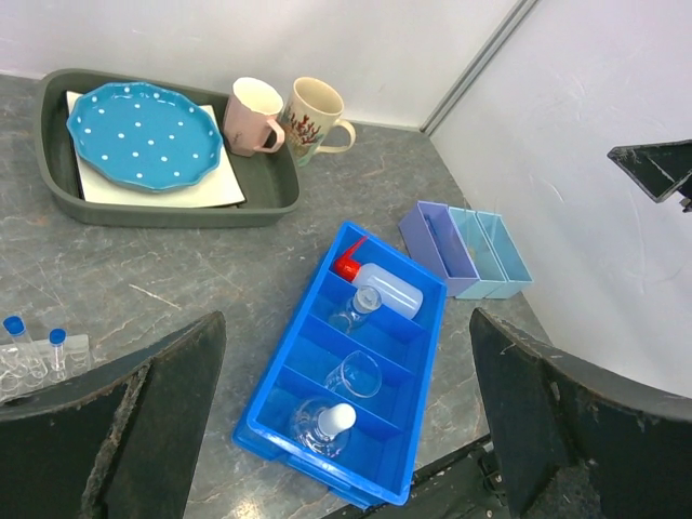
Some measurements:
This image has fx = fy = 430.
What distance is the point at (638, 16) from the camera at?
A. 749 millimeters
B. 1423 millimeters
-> A
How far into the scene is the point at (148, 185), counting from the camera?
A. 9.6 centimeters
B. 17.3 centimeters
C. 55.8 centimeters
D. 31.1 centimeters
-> C
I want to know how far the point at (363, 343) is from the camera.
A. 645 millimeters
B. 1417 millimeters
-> A
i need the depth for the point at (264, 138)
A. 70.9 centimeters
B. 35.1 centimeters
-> A
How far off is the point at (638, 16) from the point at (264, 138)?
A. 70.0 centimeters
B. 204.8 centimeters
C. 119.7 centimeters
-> A
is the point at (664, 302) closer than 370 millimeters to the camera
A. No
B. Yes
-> A
